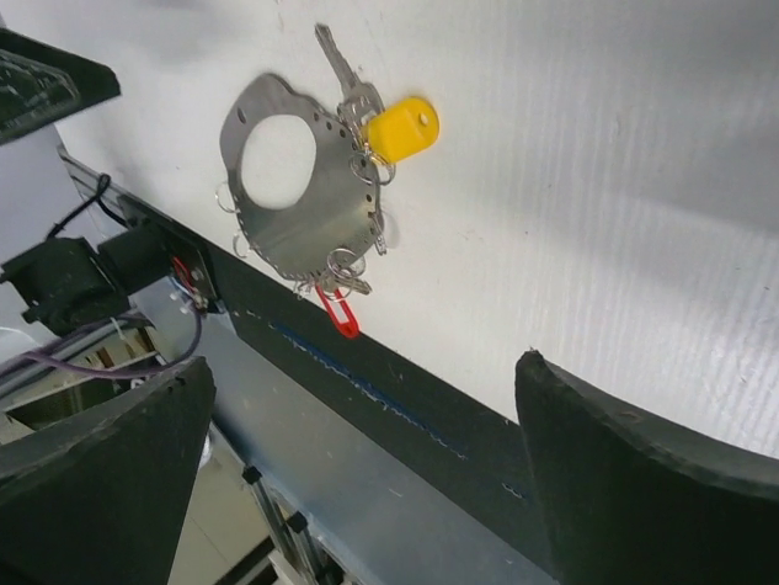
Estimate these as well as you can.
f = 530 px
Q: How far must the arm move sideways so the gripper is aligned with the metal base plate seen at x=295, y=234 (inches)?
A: 2 in left
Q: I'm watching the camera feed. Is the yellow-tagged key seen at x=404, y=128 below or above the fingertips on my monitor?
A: Above
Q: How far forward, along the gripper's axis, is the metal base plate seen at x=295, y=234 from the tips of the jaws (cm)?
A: 18 cm
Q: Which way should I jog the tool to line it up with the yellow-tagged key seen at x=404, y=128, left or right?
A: Right
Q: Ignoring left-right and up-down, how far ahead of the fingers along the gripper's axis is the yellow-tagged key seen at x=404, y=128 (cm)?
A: 12 cm
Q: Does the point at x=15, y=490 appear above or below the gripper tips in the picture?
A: Below
